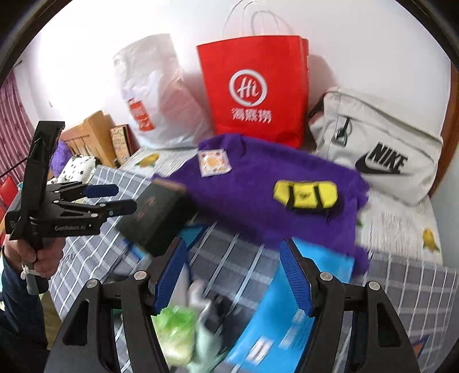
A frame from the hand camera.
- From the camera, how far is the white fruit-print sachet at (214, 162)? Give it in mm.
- Roughly 378 millimetres from the viewpoint.
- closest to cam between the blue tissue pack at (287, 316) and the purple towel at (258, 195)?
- It's the blue tissue pack.
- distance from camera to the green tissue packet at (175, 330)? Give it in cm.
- I'd estimate 14.1 centimetres.
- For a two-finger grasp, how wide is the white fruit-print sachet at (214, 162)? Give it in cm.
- Maybe 6.7 centimetres.
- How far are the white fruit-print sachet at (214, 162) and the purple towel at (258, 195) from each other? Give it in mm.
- That's roughly 128 millimetres.
